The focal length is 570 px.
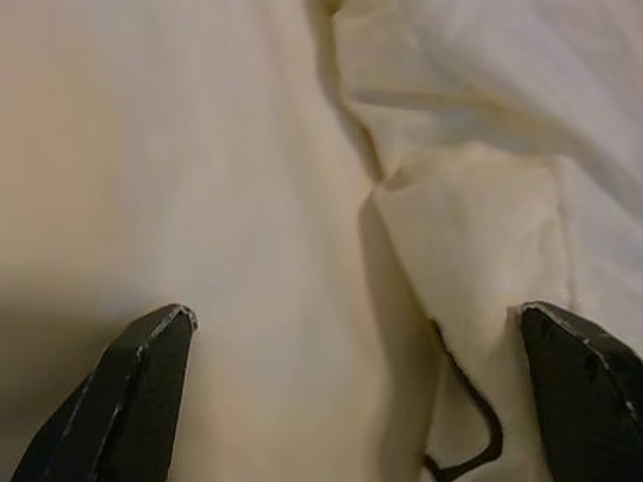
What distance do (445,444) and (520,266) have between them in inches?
1.54

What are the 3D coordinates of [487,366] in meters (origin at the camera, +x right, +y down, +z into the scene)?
(0.031, 0.024, 0.108)

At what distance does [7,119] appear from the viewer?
10.1 centimetres

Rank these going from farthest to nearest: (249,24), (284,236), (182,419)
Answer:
(249,24) > (284,236) > (182,419)

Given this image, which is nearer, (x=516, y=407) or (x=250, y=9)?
(x=516, y=407)

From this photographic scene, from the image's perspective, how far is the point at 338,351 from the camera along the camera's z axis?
131mm

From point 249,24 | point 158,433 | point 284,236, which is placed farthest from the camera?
point 249,24

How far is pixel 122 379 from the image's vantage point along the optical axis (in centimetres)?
7.7

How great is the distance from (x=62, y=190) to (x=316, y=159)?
2.71 inches

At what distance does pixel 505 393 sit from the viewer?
0.104 m

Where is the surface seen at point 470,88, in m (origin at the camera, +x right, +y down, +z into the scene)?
(0.034, -0.034, 0.131)

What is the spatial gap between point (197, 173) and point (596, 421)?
0.088 metres

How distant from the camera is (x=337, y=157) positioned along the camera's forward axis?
0.521ft

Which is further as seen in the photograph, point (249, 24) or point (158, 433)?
point (249, 24)

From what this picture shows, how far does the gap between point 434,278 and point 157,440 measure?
6.6cm

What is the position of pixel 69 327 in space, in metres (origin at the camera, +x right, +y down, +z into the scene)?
(-0.043, 0.015, 0.097)

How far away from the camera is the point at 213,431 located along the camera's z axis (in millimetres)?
110

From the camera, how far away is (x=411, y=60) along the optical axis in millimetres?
142

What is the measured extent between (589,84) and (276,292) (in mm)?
87

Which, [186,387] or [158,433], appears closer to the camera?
[158,433]

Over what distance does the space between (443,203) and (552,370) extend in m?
0.044

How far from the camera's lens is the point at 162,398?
8.9cm

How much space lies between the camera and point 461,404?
0.115 m
